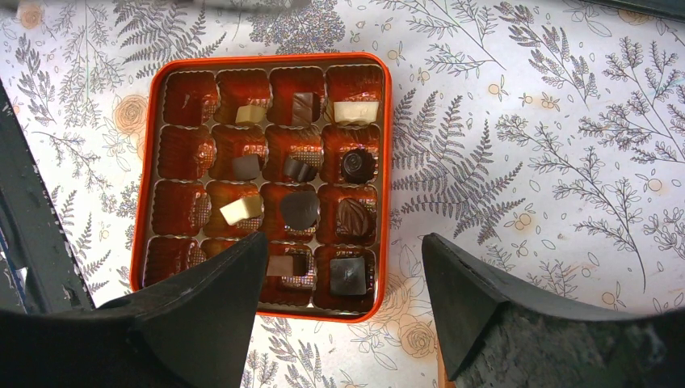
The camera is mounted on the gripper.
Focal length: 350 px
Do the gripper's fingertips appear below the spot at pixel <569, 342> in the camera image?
No
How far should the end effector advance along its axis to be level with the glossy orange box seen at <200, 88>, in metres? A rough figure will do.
0.18 m
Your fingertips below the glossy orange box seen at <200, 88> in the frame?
Yes
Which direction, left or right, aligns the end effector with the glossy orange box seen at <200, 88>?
Left
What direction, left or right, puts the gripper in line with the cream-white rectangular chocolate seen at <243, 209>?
Left
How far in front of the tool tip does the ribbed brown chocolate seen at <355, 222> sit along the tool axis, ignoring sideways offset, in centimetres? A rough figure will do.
8 cm
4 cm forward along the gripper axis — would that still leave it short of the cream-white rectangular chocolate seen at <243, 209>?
Yes
